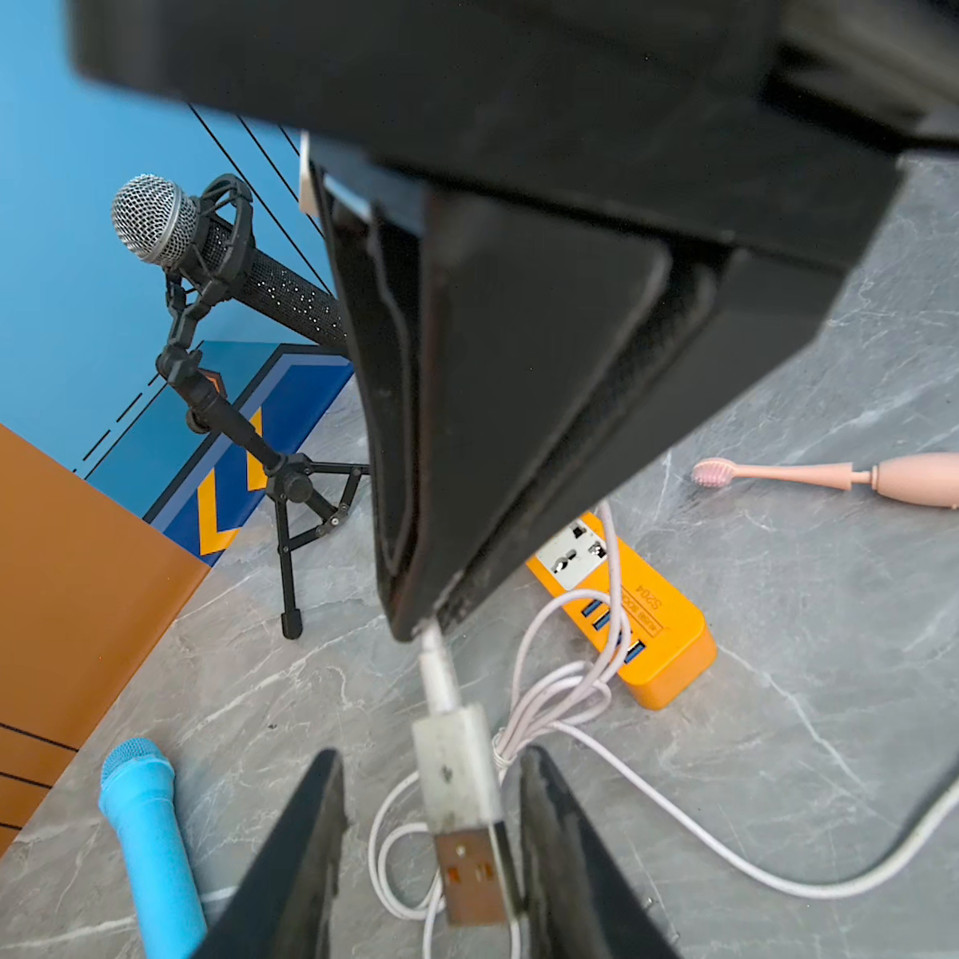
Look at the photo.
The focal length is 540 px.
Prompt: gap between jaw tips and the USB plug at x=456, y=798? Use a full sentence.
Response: The gap between the jaw tips and the USB plug at x=456, y=798 is about 8mm.

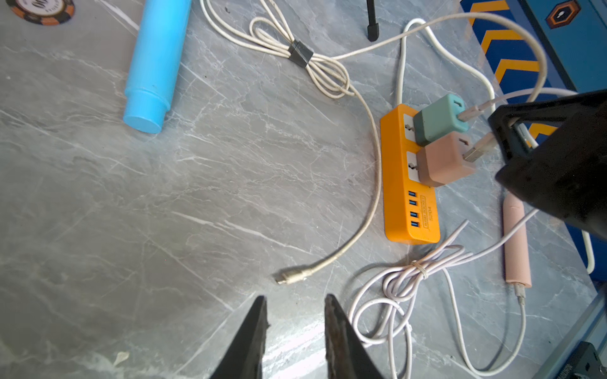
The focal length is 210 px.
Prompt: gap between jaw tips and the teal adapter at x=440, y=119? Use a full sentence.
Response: The gap between the jaw tips and the teal adapter at x=440, y=119 is about 241mm.

